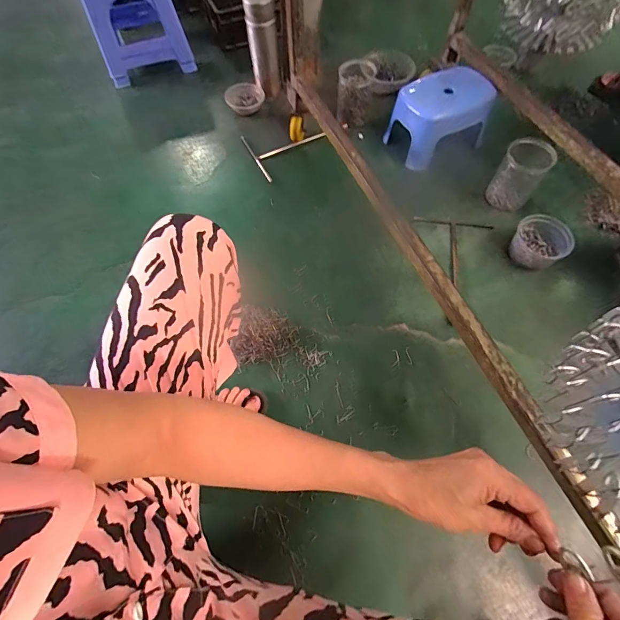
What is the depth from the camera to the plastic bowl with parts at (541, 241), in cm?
80.1
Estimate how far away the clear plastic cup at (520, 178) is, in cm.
85.7
